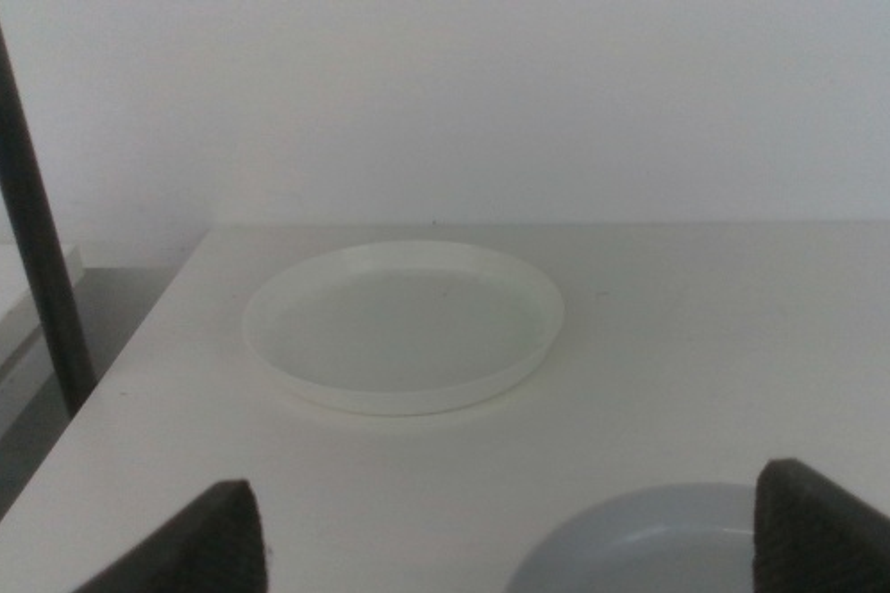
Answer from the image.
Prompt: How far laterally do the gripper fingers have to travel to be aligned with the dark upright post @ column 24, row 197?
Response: left by 23.8 centimeters

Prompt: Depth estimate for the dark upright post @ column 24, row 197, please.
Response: 41.0 centimeters

